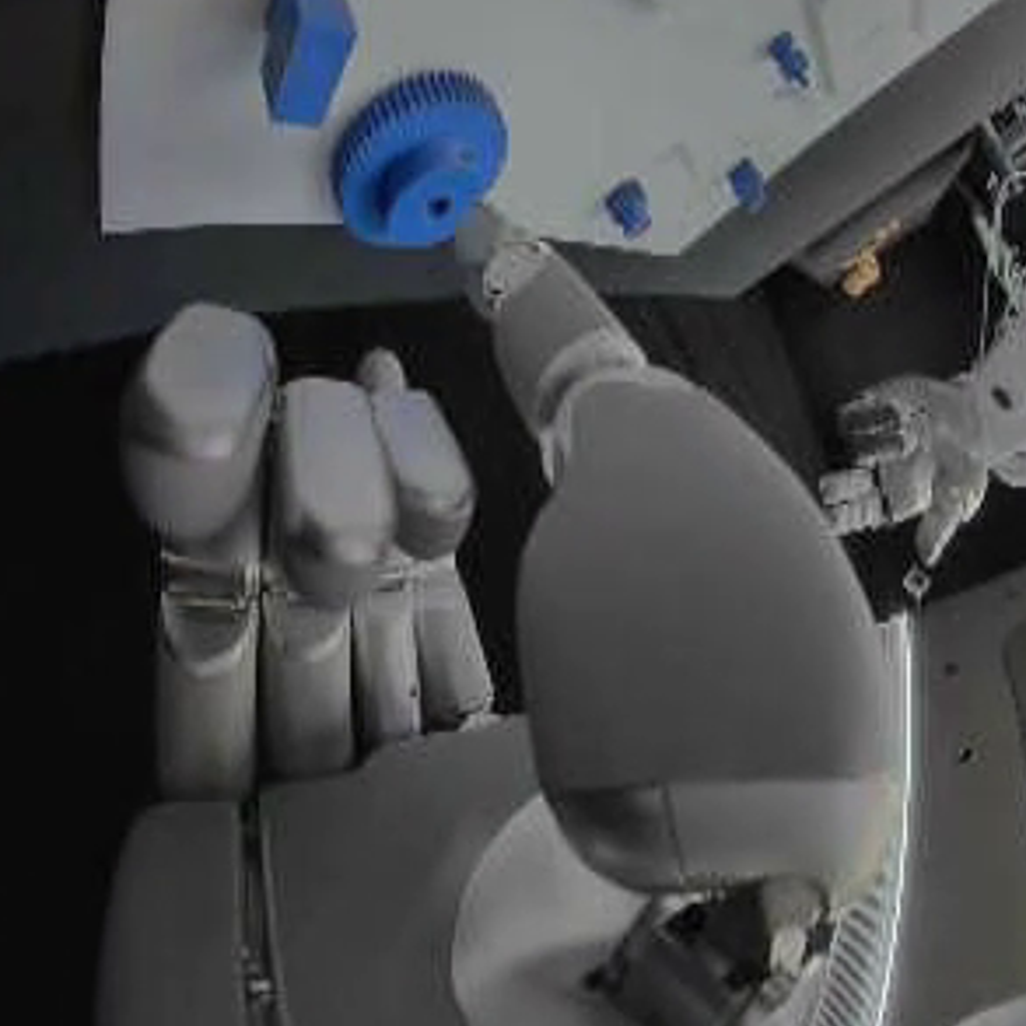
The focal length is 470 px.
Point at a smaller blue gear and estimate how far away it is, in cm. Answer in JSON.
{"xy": [414, 162], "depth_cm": 12.9}
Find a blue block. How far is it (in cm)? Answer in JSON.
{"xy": [309, 29], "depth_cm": 7.0}
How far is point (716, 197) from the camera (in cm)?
29.8
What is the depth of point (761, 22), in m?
0.147
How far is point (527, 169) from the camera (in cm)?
18.7
